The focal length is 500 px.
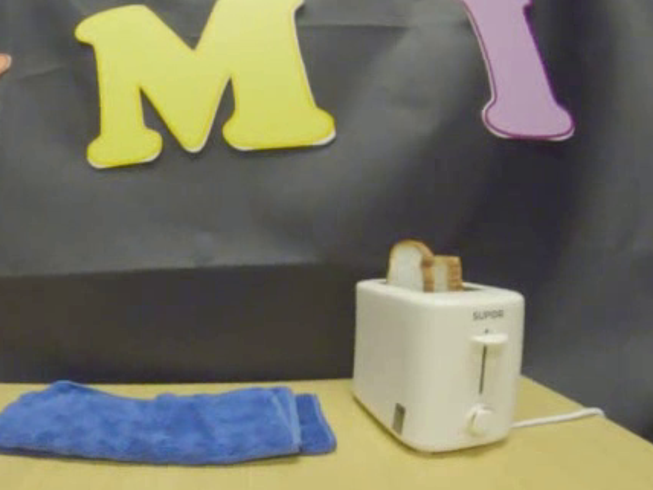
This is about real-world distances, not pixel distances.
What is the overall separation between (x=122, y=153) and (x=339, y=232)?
32.7 centimetres

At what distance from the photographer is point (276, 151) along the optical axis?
0.68 m

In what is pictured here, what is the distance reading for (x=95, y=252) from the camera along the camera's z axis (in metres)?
0.66

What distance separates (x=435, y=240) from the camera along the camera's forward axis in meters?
0.69

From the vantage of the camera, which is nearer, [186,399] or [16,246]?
[186,399]

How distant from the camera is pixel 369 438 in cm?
50.3

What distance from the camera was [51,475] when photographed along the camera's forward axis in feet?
1.16

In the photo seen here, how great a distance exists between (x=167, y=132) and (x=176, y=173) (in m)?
0.07

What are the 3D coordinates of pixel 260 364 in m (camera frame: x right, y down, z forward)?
(-0.091, 0.189, 0.691)

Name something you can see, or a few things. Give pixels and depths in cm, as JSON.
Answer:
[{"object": "folded blue towel", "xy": [156, 420], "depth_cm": 48.6}, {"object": "white toaster", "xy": [438, 364], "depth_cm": 45.3}]

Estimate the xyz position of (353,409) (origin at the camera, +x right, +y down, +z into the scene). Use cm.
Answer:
(4.2, 22.2, 59.7)

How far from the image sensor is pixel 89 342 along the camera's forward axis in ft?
2.19

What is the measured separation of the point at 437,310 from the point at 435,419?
0.375 ft

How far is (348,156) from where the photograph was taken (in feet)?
2.22

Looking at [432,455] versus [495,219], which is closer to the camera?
[432,455]

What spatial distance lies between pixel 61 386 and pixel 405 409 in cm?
43.4

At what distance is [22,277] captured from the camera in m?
0.65

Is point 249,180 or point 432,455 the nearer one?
point 432,455
